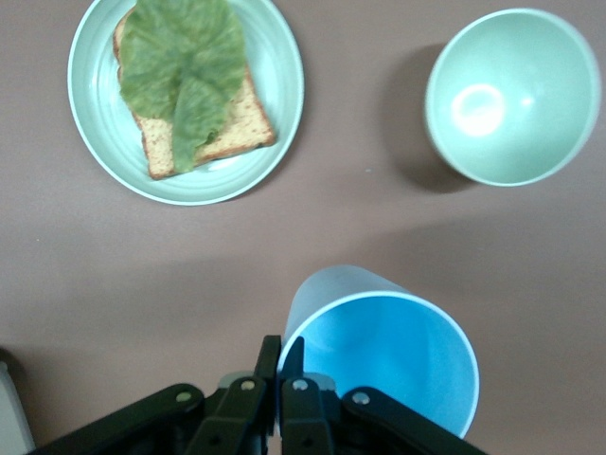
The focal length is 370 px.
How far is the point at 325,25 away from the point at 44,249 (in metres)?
0.337

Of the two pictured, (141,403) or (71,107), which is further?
(71,107)

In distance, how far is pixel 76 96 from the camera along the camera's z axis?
31.2 cm

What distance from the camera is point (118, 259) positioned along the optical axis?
353mm

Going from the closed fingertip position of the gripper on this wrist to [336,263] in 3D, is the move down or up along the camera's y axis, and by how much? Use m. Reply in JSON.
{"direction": "up", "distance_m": 0.031}

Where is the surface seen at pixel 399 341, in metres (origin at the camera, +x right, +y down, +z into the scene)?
(0.050, 0.059, 0.197)

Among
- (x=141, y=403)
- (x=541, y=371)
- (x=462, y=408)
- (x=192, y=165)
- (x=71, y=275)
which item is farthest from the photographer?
(x=541, y=371)

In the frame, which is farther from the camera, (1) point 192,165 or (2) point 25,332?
(2) point 25,332

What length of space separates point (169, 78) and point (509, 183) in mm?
296

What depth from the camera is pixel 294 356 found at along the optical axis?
14.1cm

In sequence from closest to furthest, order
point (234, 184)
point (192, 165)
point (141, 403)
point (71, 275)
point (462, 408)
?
point (141, 403) → point (462, 408) → point (192, 165) → point (234, 184) → point (71, 275)

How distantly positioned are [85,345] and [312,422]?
14.12 inches

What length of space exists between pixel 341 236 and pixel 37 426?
1.208ft

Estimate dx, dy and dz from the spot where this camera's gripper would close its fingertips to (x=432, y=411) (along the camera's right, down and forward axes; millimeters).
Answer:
(65, 16, -6)

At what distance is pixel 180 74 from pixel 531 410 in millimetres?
476

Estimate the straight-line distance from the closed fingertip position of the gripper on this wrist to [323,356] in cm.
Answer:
5.5

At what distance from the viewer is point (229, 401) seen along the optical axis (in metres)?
0.108

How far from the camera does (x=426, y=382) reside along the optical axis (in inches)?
6.65

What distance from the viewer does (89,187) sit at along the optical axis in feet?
1.123

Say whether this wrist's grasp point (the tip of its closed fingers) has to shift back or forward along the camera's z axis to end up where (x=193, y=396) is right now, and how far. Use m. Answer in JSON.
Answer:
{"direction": "back", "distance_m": 0.054}

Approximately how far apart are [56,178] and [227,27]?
21.1 centimetres

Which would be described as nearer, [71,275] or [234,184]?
[234,184]

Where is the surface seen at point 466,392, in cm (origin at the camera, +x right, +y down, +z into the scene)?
(6.4, 6.4, 14.5)

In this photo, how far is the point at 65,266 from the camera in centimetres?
35.3

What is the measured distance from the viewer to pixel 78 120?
307 millimetres

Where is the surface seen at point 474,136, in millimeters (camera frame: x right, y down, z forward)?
(155, -87, 335)

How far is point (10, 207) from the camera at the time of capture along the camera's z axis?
343mm
